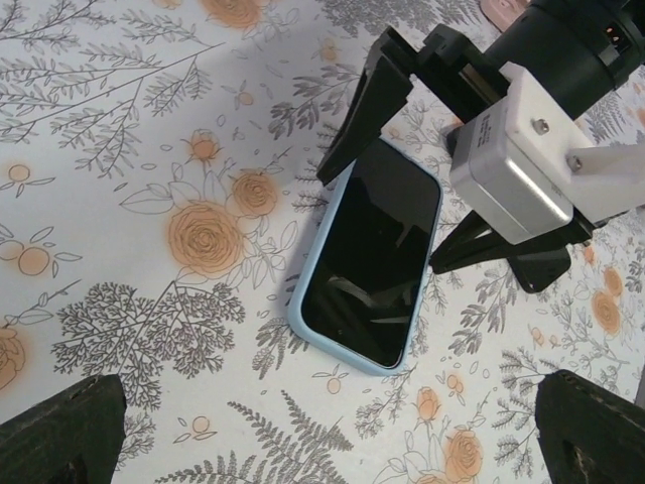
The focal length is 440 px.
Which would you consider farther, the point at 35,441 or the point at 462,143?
the point at 462,143

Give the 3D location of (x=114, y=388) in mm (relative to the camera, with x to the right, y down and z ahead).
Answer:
(-45, 31, 93)

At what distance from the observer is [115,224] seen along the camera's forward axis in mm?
209

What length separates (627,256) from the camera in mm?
443

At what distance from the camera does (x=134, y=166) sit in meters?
0.22

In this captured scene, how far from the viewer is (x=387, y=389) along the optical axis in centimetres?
25.3

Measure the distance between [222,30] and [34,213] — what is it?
0.542 feet

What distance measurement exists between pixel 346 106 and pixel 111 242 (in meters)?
0.19

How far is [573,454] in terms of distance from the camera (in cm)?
8.2

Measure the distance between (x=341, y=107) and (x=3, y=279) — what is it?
0.744 feet

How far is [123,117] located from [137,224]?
6.1cm

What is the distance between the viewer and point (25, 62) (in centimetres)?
21.4

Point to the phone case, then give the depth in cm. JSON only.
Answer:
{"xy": [299, 304], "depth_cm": 23.2}

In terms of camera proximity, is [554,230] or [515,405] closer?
[554,230]

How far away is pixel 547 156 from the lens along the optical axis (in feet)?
0.48

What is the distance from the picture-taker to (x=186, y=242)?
0.22 meters

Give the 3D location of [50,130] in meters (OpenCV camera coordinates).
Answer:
(-0.132, -0.054, 0.209)

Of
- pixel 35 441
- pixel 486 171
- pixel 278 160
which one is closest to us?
pixel 35 441
